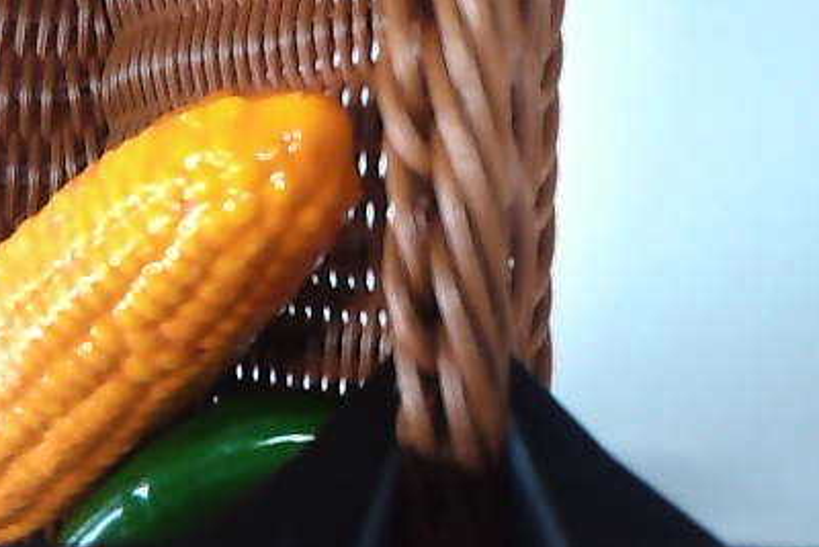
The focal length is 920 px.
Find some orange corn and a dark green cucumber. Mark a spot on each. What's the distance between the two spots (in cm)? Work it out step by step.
Orange corn: at (117, 316), depth ~ 15.5 cm
Dark green cucumber: at (197, 466), depth ~ 16.2 cm
Offset across the image ~ 2.9 cm
Depth offset = 16.2 - 15.5 = 0.7 cm
Straight-line distance = sqrt(offset across the image**2 + depth offset**2) = sqrt(2.9**2 + 0.7**2) = 3.0 cm
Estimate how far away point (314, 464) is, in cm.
9.4
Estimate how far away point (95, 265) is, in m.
0.154
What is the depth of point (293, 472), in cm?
9.3
